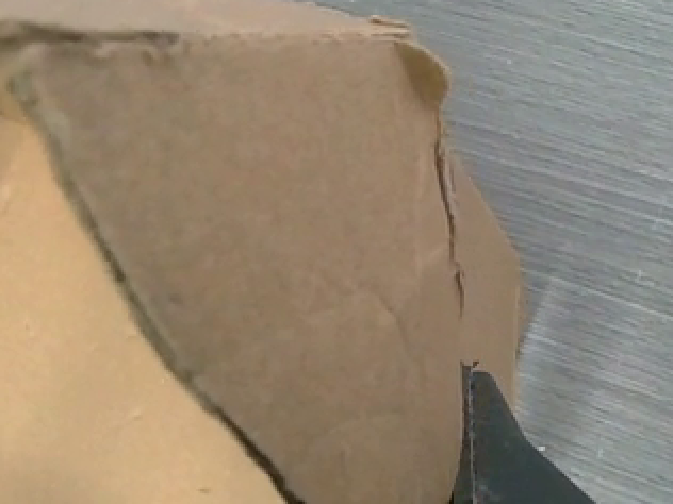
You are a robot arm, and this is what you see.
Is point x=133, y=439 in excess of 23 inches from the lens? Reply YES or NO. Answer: NO
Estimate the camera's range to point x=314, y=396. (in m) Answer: 0.072
